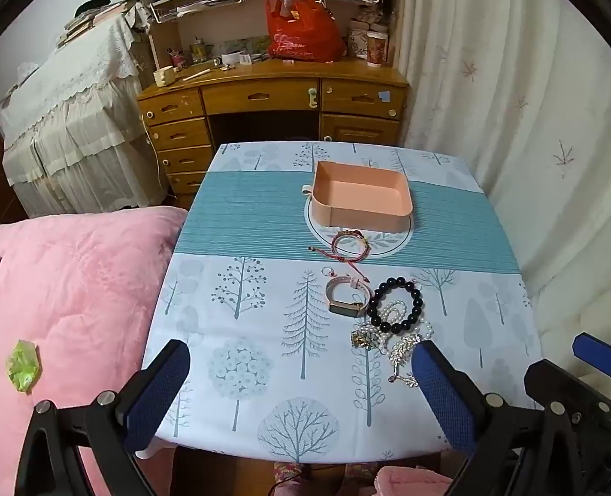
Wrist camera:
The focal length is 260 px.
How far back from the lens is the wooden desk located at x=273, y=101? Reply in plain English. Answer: Relative to the camera, the wooden desk located at x=273, y=101 sits at a depth of 95.7 cm.
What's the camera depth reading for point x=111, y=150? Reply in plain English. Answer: Along the camera's viewing axis, point x=111, y=150 is 99.6 cm out.
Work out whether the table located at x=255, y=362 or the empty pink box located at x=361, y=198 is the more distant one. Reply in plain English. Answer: In terms of distance to the camera, between the table located at x=255, y=362 and the empty pink box located at x=361, y=198 the larger belongs to the empty pink box.
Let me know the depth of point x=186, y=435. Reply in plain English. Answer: In camera coordinates, point x=186, y=435 has a depth of 25.3 cm.
